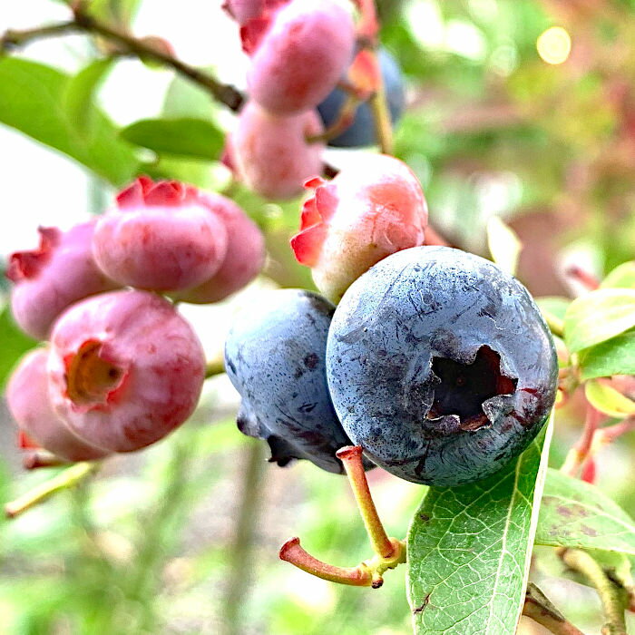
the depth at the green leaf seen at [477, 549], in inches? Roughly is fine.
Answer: Looking through the camera, the green leaf seen at [477, 549] is about 3 in away.
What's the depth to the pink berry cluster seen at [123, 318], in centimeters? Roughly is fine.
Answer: From the lens, the pink berry cluster seen at [123, 318] is about 9 cm away.
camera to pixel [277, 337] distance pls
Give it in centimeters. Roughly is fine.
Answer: Looking through the camera, pixel [277, 337] is about 8 cm away.
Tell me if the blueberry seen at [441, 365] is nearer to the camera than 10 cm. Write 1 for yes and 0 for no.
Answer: 1
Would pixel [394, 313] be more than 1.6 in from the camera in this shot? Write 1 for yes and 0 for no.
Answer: 1
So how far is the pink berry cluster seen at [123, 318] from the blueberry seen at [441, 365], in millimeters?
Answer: From the pink berry cluster seen at [123, 318] to the blueberry seen at [441, 365] it is 28 mm.
